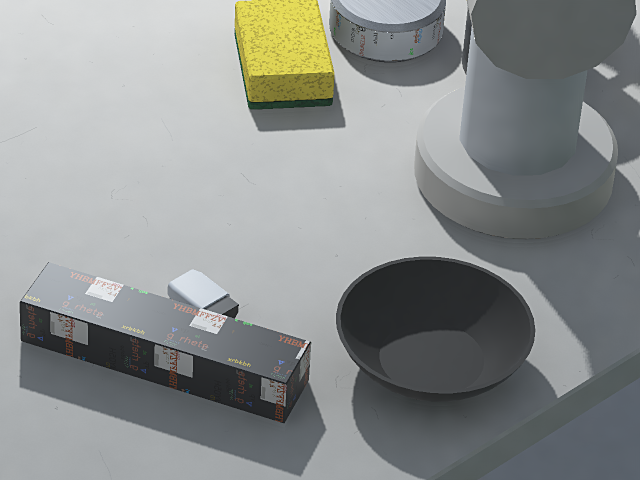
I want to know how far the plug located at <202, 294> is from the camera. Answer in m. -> approx. 1.65 m
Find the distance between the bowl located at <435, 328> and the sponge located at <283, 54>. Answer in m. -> approx. 0.27 m
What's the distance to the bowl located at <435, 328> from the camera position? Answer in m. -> approx. 1.65 m
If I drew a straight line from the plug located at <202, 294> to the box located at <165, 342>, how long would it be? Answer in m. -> approx. 0.08 m
